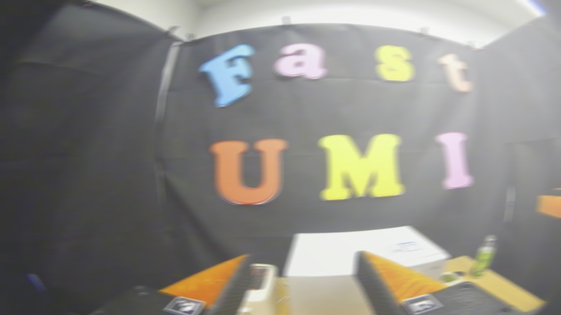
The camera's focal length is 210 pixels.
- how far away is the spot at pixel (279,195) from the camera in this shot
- Around 781 mm.
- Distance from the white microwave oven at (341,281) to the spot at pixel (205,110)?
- That's roughly 872 mm.
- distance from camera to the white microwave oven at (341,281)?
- 345 mm or so.
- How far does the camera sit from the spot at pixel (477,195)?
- About 625 mm from the camera.
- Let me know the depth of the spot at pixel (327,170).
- The depth is 785 mm.
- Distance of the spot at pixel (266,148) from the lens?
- Approximately 813 mm.
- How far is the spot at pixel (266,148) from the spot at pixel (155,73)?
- approx 688 mm
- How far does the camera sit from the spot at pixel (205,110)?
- About 859 mm from the camera.
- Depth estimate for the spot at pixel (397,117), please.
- The camera is 765 mm from the spot at pixel (397,117).
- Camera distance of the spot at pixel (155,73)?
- 771 mm or so.
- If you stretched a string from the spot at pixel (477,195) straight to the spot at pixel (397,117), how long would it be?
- Straight line: 604 mm.
